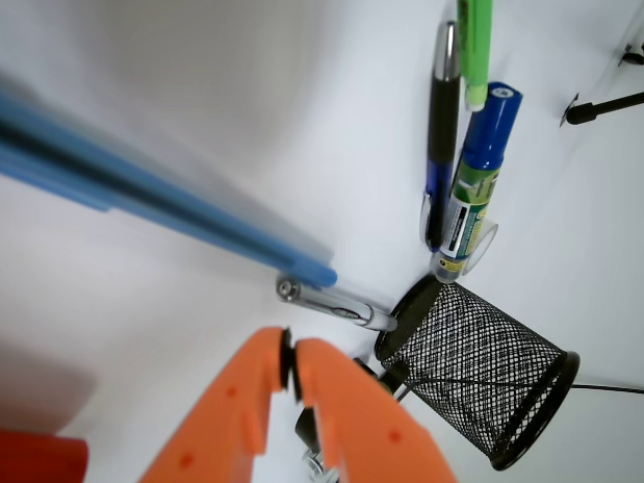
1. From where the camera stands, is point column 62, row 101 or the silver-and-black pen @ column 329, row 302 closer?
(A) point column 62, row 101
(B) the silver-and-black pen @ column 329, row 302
A
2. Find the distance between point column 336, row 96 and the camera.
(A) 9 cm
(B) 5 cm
A
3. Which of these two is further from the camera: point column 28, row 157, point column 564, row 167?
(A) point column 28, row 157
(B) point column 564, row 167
B
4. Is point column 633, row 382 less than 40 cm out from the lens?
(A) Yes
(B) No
B
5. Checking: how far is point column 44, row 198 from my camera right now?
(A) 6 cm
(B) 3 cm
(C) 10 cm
A
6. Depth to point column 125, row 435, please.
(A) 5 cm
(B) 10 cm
B
